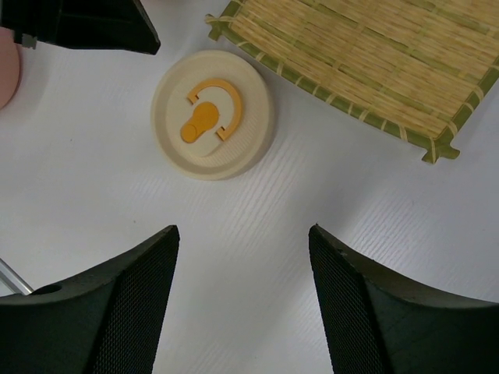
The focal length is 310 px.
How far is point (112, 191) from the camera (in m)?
0.325
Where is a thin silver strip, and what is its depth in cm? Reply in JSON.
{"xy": [12, 276], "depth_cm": 37.4}
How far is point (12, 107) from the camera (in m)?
0.358
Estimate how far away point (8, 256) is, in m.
0.375
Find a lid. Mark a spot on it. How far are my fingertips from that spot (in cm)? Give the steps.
Where the fingertips would meet: pixel (241, 231), depth ≈ 14.9 cm
Lid: pixel (212, 114), depth ≈ 26.9 cm
Forward = object depth - fingertip depth = 26.9 - 14.9 = 12.0 cm
Right of the fingertips ≈ -2.9 cm
Down from the fingertips ≈ -8.6 cm
Straight-line distance = √(forward² + right² + down²) = √(12.0² + (-2.9)² + (-8.6)²) = 15.0 cm
